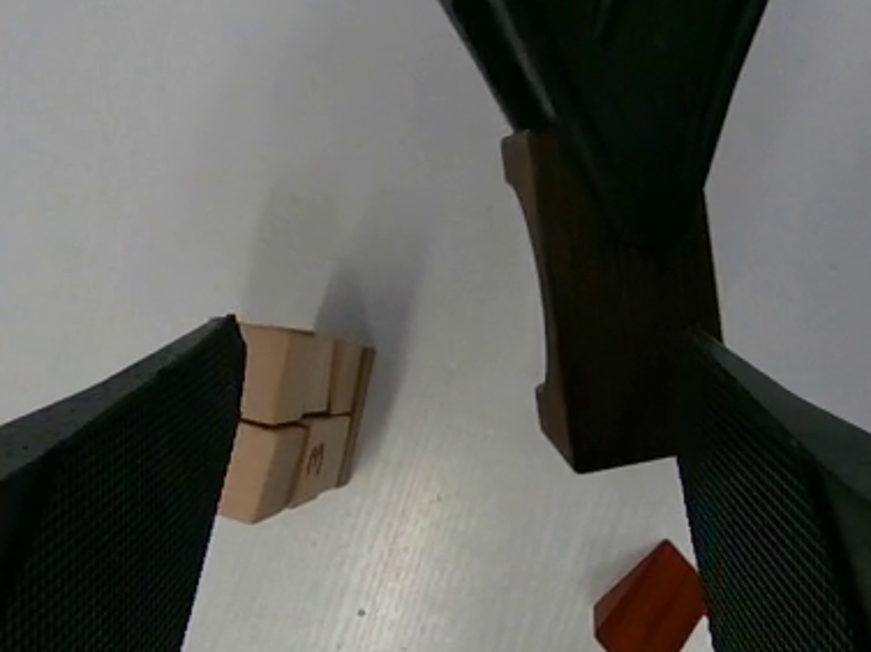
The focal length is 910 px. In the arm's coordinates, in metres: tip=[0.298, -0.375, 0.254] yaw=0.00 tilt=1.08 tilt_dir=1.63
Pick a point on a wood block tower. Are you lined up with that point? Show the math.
Wood block tower: pixel (296, 415)
Spot straight below the gripper: (543, 381)
Offset right in the image ~ -0.080 m
Offset up in the image ~ -0.015 m
Image right, in the arm's axes = (cos(yaw), sin(yaw)) = (cos(0.00), sin(0.00)) = (1.000, 0.000)
Image up, in the arm's axes = (-sin(yaw), cos(yaw)) = (0.000, 1.000)
Move = offset right * image right + offset up * image up = -0.080 * (1.000, 0.000) + (-0.015) * (0.000, 1.000) = (-0.080, -0.015) m
New position = tip + move = (0.298, -0.375) + (-0.080, -0.015) = (0.218, -0.390) m
Distance to move = sqrt((-0.080)**2 + (-0.015)**2) = 0.081 m
Lined up (within 0.02 m)? 0.081 >= 0.02, so no
